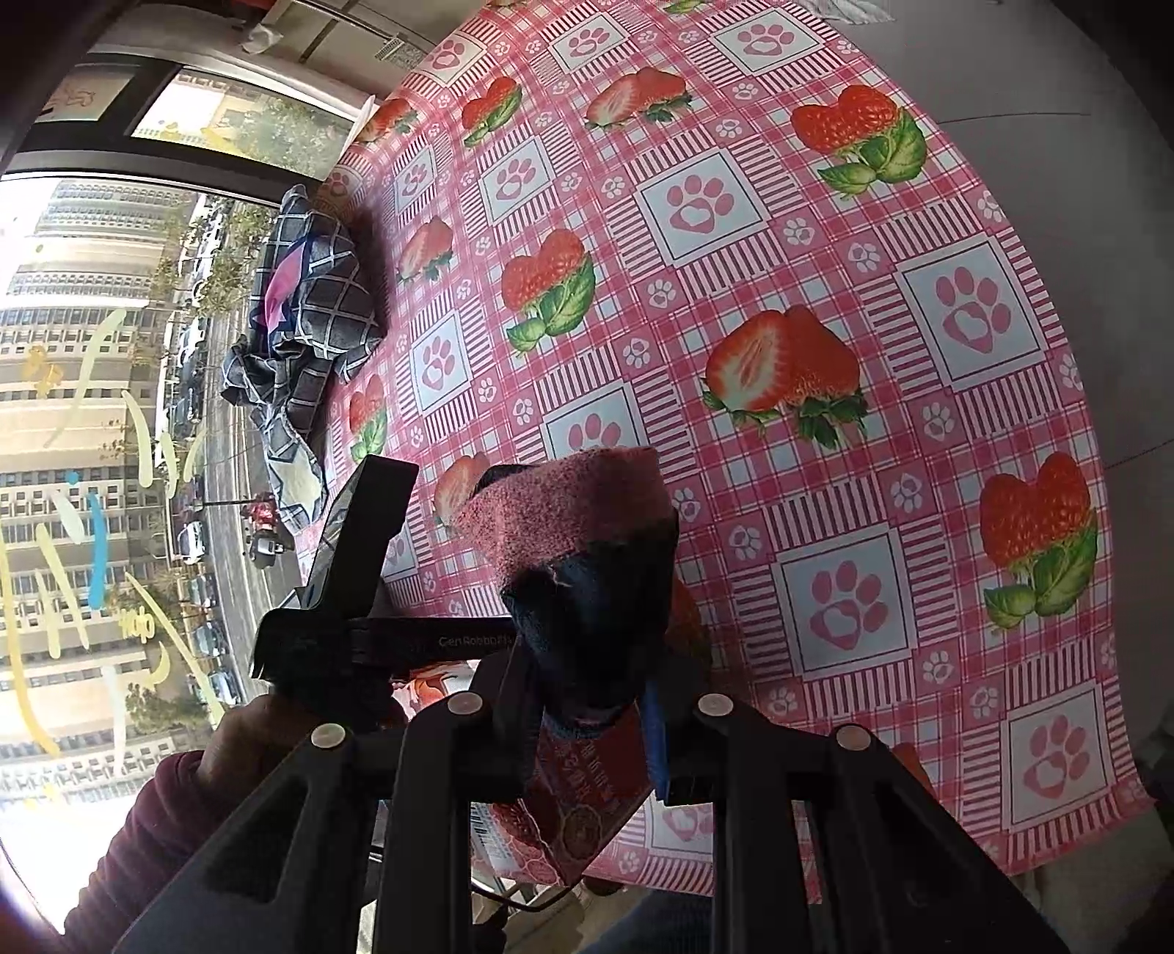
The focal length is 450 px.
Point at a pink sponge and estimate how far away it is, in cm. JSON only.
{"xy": [532, 518], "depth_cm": 9.4}
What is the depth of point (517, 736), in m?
0.073
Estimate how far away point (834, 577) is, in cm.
21.2
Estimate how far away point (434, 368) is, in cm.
35.9
